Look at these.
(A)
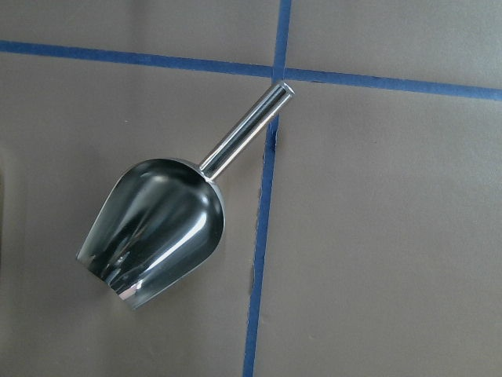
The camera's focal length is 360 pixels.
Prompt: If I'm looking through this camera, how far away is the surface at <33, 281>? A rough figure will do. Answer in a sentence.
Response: The surface at <33, 281> has a depth from the camera of 342mm.

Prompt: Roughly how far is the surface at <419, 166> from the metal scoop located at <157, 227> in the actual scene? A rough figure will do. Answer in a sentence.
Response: The Euclidean distance from the surface at <419, 166> to the metal scoop located at <157, 227> measures 244mm.

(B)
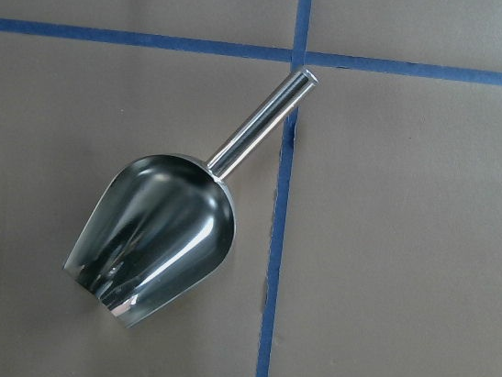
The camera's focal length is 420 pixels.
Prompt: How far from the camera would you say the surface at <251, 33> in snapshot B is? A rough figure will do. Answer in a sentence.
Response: The camera sees the surface at <251, 33> in snapshot B at a depth of 330mm.

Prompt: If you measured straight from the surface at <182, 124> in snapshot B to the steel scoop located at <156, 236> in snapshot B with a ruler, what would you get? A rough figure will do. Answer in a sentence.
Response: The actual distance between the surface at <182, 124> in snapshot B and the steel scoop located at <156, 236> in snapshot B is close to 91mm.

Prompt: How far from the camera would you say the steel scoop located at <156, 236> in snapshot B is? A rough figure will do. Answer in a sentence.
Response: From the lens, the steel scoop located at <156, 236> in snapshot B is about 314mm away.

